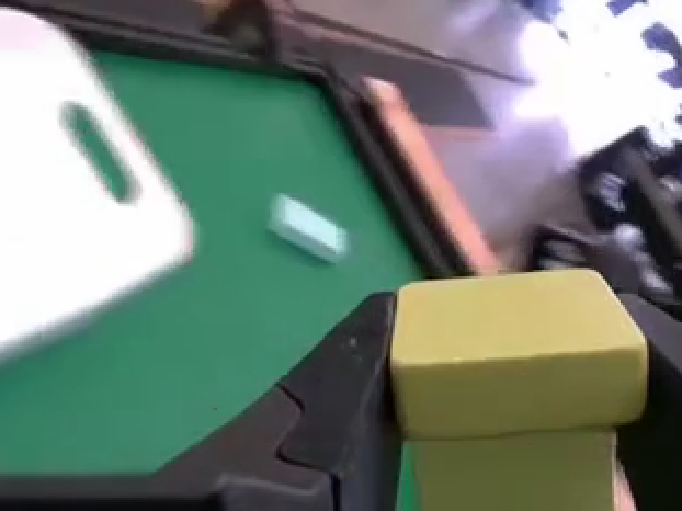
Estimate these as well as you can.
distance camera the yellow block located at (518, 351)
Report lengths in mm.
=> approx. 85 mm
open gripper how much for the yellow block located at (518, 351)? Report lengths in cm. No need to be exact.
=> approx. 3 cm
